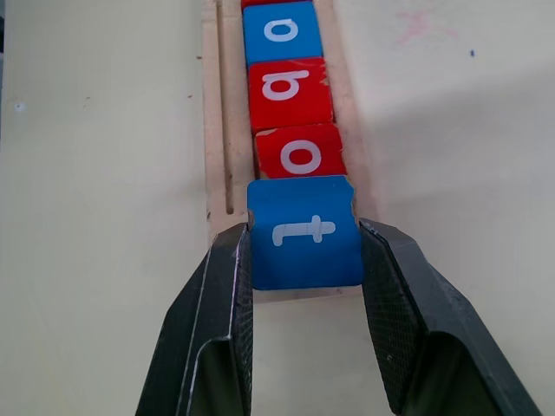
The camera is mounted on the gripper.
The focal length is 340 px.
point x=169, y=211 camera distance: 0.127 m.
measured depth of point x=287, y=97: 0.131 m.
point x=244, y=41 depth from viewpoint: 0.144 m.
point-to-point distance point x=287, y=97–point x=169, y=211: 0.062 m.
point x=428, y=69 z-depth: 0.144 m.
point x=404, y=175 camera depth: 0.127 m.
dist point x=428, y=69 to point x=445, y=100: 0.016 m.
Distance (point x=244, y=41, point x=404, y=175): 0.086 m.
